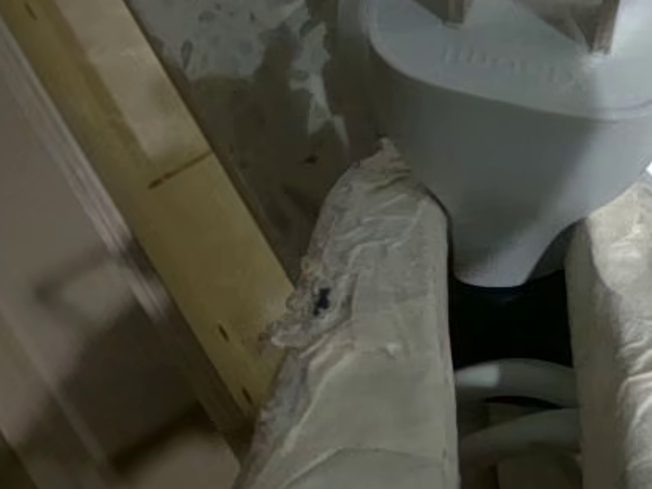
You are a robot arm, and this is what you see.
What depth does the camera see the surface at 46,379 at? Answer: ~71.2 cm
Depth estimate for the surface at 322,81, please. Answer: ~18.6 cm
How far is the surface at 3,442 to the surface at 116,139? Answer: ~22.1 cm
what depth is the surface at 108,409 at Answer: ~71.7 cm
From this vantage point, how far off is the surface at 3,442? Answer: ~72.2 cm
How far are the surface at 46,379 and the surface at 108,409 from each other? Answer: ~4.5 cm
What is the depth value of the surface at 116,139? Answer: ~70.8 cm
camera to the surface at 26,175 distance pls Answer: ~68.6 cm
